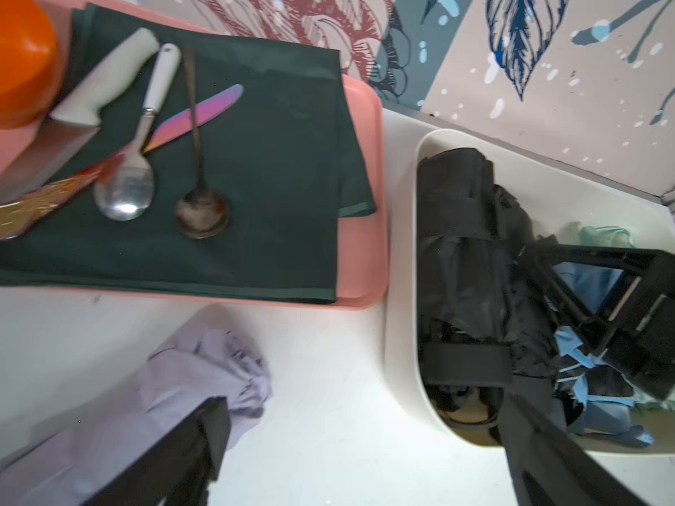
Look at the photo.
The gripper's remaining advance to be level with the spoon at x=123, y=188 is 16 centimetres.
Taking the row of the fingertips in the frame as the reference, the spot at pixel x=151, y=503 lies below it.
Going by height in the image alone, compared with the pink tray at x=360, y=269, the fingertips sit lower.
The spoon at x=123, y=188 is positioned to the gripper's left.
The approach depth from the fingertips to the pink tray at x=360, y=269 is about 17 centimetres.
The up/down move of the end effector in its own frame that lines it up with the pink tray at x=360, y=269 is 5 centimetres down.
